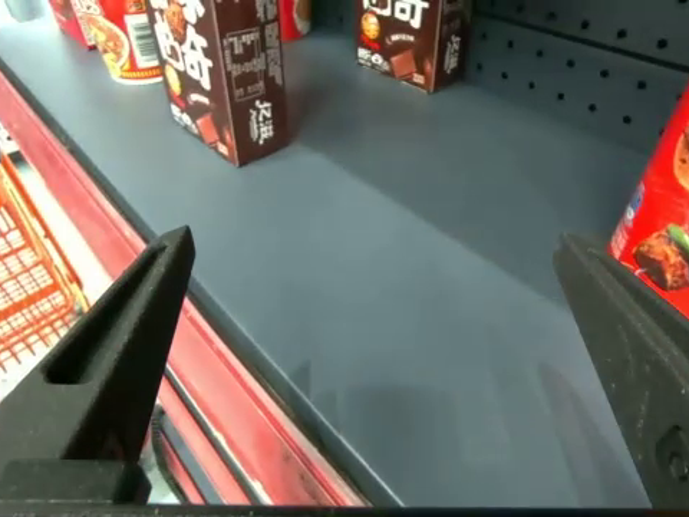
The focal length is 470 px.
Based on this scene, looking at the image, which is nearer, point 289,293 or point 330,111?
point 289,293

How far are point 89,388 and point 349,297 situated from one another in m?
0.182

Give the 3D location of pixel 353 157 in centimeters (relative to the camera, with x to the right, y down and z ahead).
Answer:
(0.7, -7.3, 34.5)

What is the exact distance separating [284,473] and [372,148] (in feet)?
0.757

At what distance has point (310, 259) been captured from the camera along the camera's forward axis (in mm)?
273

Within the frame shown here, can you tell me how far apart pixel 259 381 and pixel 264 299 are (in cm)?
4.7

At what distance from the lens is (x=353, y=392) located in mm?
213

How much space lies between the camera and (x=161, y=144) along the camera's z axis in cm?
35.8

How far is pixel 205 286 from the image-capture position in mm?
258

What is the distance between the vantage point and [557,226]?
0.944ft

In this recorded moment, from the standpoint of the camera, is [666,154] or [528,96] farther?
[528,96]

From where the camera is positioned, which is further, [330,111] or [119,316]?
[330,111]

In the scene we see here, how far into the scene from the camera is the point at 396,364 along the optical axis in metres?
0.223

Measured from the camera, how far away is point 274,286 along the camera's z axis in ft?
0.848

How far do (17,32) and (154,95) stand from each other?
9.62 inches

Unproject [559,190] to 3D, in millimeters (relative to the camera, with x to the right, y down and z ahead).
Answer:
(140, -45, 311)

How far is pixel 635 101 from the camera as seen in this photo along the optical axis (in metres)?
0.340

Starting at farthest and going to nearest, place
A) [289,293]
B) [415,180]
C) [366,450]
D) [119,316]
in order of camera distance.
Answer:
[415,180]
[289,293]
[366,450]
[119,316]

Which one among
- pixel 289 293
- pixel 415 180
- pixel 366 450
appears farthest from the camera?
pixel 415 180

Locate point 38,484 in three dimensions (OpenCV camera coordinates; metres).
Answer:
(-0.039, 0.029, 0.061)

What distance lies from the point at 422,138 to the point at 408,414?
0.737 ft

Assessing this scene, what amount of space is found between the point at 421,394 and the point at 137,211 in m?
0.211

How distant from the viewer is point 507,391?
0.696ft
